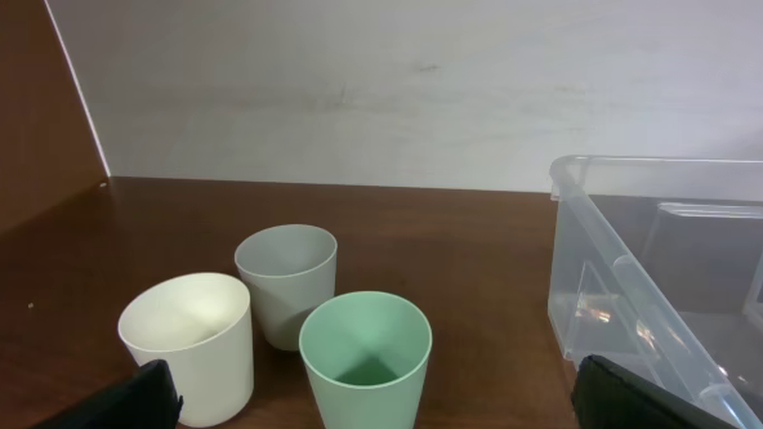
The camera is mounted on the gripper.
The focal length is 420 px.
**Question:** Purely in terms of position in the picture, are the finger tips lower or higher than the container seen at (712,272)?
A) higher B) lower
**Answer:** B

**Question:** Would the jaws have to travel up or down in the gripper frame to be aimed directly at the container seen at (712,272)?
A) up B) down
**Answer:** B

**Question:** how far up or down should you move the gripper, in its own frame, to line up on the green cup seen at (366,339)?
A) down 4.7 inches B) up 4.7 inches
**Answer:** A

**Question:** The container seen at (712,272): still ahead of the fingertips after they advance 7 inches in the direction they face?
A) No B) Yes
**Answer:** B

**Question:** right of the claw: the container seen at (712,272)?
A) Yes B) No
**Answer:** A

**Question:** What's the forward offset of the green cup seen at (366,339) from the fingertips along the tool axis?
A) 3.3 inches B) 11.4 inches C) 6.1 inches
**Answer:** C

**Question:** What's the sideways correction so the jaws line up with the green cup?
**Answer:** Left 0.3 inches.

